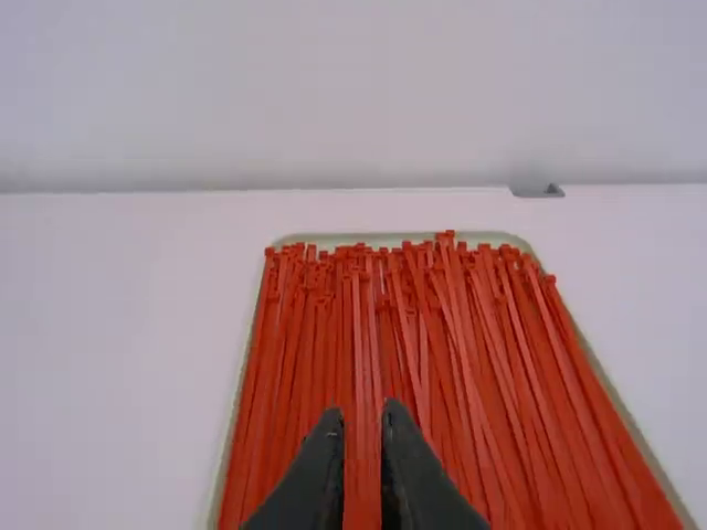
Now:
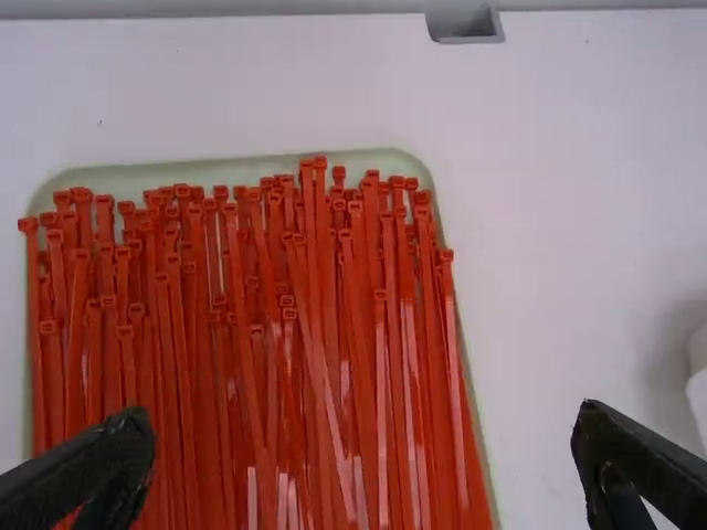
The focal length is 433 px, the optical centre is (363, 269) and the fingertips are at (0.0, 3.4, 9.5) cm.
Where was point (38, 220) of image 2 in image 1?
[273, 251]
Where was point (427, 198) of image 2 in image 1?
[528, 256]
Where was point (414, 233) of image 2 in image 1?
[521, 273]
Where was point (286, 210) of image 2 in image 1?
[428, 257]
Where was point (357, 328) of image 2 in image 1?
[487, 315]
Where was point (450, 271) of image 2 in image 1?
[555, 287]
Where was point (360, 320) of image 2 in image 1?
[489, 311]
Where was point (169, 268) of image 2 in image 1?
[352, 273]
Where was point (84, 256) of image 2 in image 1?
[298, 266]
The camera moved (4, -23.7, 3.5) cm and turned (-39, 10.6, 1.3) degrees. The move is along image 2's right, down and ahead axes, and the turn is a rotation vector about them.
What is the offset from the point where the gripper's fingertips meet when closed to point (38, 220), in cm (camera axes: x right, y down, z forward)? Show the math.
Match in image 1: (273, 251)
Lens distortion: small
Corrected for the turn = (273, 251) rotated by (39, -10.6, -1.3) degrees = (128, -125)
Parallax in y = -125 − 220 = -345 px
Pixels from centre = -125 − 269 = -394 px
Depth = (focal length × move down − pixels from centre × move ahead) / parallax = (433 × (-23.7) − (-394) × 3.5) / (-345) = (-10262.1 − (-1379)) / (-345) = -8883.1 / (-345) = 25.7 cm
Right of the camera ≈ -19.5 cm
Down from the camera ≈ -3.0 cm
Offset = (right, down, depth) − fingertips = (-19.5, -3.0, 25.7) − (0.0, 3.4, 9.5) = (-19.5, -6.4, 16.2) cm
Between the fingers? no
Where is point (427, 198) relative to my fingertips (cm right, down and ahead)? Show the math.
Match in image 1: (528, 256)
Lens distortion: small
Corrected for the turn = (528, 256) rotated by (39, -10.6, -1.3) degrees = (470, -96)
Parallax in y = -96 − 198 = -294 px
Pixels from centre = -96 − 269 = -365 px
Depth = (focal length × move down − pixels from centre × move ahead) / parallax = (433 × (-23.7) − (-365) × 3.5) / (-294) = (-10262.1 − (-1277.5)) / (-294) = -8984.6 / (-294) = 30.6 cm
Right of the camera = (x − centre x) × depth / focal length = (427 − 363) × 30.6 / 433 = 4.5 cm
Down from the camera = (y − centre y) × depth / focal length = (198 − 269) × 30.6 / 433 = -5.0 cm
Offset = (right, down, depth) − fingertips = (4.5, -5.0, 30.6) − (0.0, 3.4, 9.5) = (4.5, -8.4, 21.1) cm
Between the fingers? no
